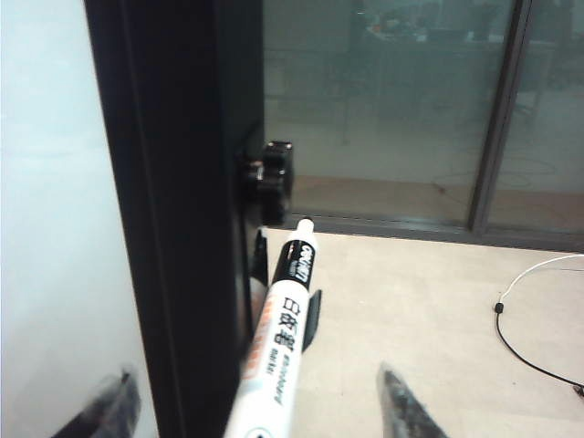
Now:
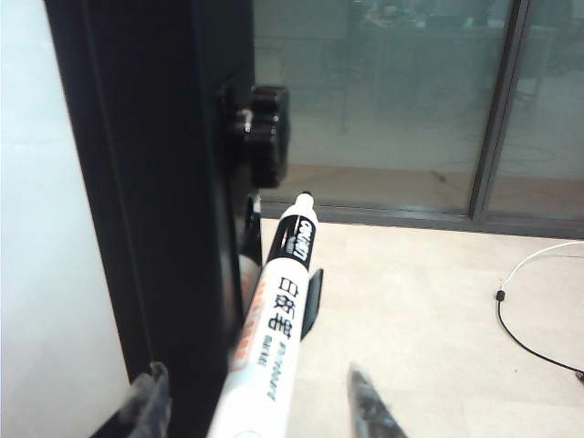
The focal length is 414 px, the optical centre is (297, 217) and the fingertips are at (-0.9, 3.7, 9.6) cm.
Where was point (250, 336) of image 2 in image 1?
[259, 349]
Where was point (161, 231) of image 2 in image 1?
[188, 258]
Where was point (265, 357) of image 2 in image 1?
[272, 367]
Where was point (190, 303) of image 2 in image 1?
[209, 319]
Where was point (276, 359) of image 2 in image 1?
[282, 369]
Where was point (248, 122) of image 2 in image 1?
[260, 175]
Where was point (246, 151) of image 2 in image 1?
[258, 196]
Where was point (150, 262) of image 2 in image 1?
[177, 283]
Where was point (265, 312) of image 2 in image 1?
[272, 328]
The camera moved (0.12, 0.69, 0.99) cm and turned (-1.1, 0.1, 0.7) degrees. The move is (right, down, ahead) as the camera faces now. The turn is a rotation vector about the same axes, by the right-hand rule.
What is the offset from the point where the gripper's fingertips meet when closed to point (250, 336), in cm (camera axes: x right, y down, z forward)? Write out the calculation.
Match in image 1: (259, 349)
Lens distortion: small
With the camera's turn undone = (259, 349) rotated by (1.1, -0.1, -0.7) degrees = (260, 341)
Parallax in x = 260 - 250 = 10 px
Pixels from centre = 260 - 297 = -37 px
Depth = (focal length * move right - pixels from centre * move ahead) / parallax = (414 * 0.12 - (-37) * 0.99) / 10 = (49.68 - (-36.63)) / 10 = 86.31 / 10 = 8.6 cm
Right of the camera = (x - centre x) * depth / focal length = (250 - 297) * 8.6 / 414 = -1.0 cm
Down from the camera = (y - centre y) * depth / focal length = (336 - 217) * 8.6 / 414 = 2.5 cm
Offset = (right, down, depth) - fingertips = (-1.0, 2.5, 8.6) - (-0.9, 3.7, 9.6) = (-0.1, -1.2, -1.0) cm
Would the fingertips close on that exact spot? maybe
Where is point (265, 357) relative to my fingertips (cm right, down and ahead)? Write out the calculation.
Match in image 1: (272, 367)
Lens distortion: small
With the camera's turn undone = (272, 367) rotated by (1.1, -0.1, -0.7) degrees = (273, 358)
Parallax in x = 273 - 265 = 8 px, too small to triangulate
Estimated depth ≈ 8.9 cm
Right of the camera = (x - centre x) * depth / focal length = (265 - 297) * 8.9 / 414 = -0.7 cm
Down from the camera = (y - centre y) * depth / focal length = (357 - 217) * 8.9 / 414 = 3.0 cm
Offset = (right, down, depth) - fingertips = (-0.7, 3.0, 8.9) - (-0.9, 3.7, 9.6) = (0.2, -0.7, -0.7) cm
Would the fingertips close on that exact spot? yes
